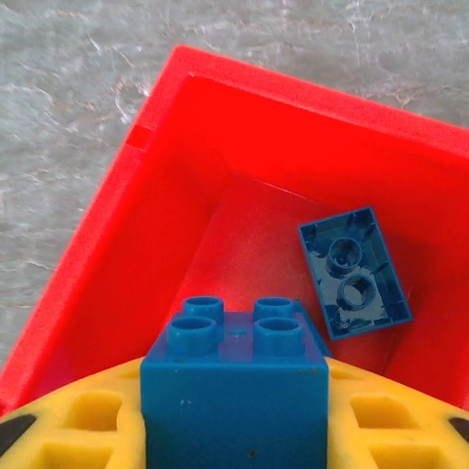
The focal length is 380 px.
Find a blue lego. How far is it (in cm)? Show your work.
Location: (234, 381)
Edge pixels: (141, 383), (327, 383)
Apparent size = 327 - 141 = 186 px
Actual size ≈ 3.1 cm
Distance = focal length · actual size / apparent size = 380 · 3.1 / 186 = 6.3 cm
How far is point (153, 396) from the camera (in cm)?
6.3
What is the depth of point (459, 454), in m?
0.05
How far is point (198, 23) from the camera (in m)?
0.22
